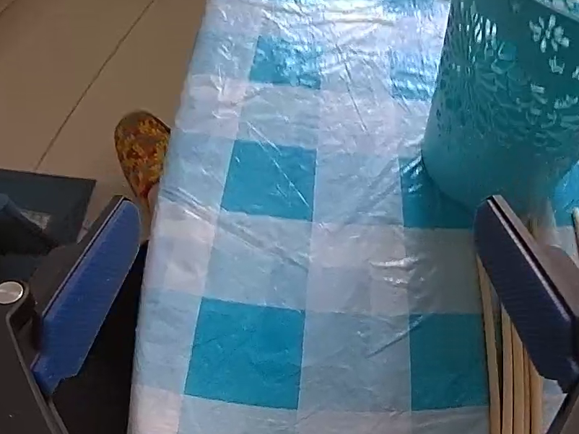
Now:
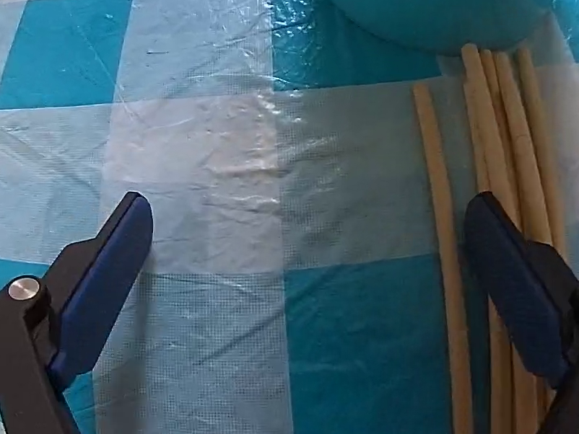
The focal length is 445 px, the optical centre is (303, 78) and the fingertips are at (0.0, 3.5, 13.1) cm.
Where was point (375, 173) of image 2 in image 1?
[452, 273]
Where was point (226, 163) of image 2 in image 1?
[379, 261]
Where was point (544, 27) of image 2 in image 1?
[542, 205]
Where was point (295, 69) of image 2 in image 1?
[414, 217]
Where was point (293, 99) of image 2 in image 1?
[413, 232]
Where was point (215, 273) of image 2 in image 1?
[375, 314]
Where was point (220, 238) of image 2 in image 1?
[377, 297]
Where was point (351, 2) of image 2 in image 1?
[443, 182]
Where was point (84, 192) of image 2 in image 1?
[298, 269]
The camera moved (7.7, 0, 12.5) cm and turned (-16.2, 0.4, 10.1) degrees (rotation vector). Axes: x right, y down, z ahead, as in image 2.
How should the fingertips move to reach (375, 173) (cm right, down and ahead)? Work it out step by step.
In image 1: (452, 273)
Lens distortion: too large to triangulate
Estimated depth ≈ 12.7 cm
Right of the camera = (x - centre x) * depth / focal length = (375 - 303) * 12.7 / 445 = 2.1 cm
Down from the camera = (y - centre y) * depth / focal length = (173 - 78) * 12.7 / 445 = 2.7 cm
From the fingertips = (right, down, depth) - fingertips = (2.1, 2.7, 12.7) - (0.0, 3.5, 13.1) = (2.1, -0.8, -0.4) cm
If I closed now, would that point be between the fingertips? maybe
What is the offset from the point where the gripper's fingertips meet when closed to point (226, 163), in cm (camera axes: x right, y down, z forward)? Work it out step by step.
In image 1: (379, 261)
Lens distortion: too large to triangulate
Estimated depth ≈ 13.0 cm
Right of the camera = (x - centre x) * depth / focal length = (226 - 303) * 13.0 / 445 = -2.2 cm
Down from the camera = (y - centre y) * depth / focal length = (163 - 78) * 13.0 / 445 = 2.5 cm
From the fingertips = (right, down, depth) - fingertips = (-2.2, 2.5, 13.0) - (0.0, 3.5, 13.1) = (-2.2, -1.0, -0.1) cm
If I closed now, would that point be between the fingertips? maybe
